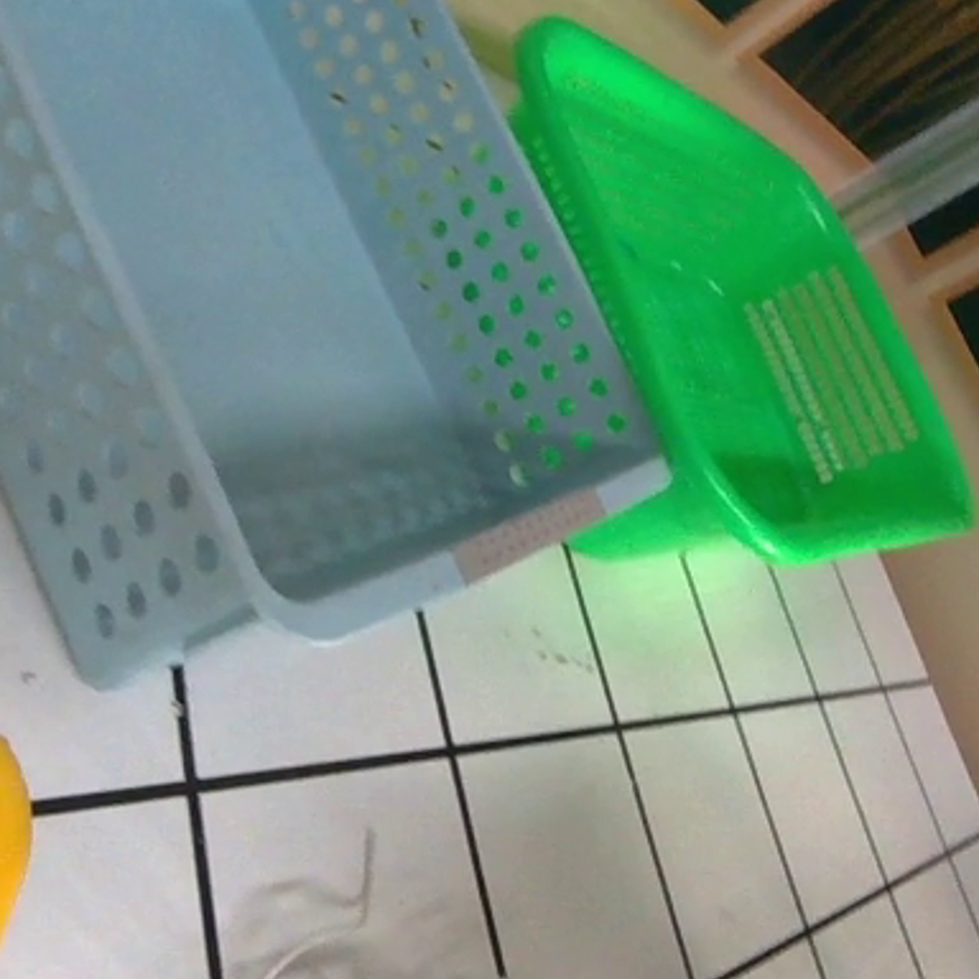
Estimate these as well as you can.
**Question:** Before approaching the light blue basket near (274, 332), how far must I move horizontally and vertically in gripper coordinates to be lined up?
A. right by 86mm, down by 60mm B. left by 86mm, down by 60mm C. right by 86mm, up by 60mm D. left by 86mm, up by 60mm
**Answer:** B

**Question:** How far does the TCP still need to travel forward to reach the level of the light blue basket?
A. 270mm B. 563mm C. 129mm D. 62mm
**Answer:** A

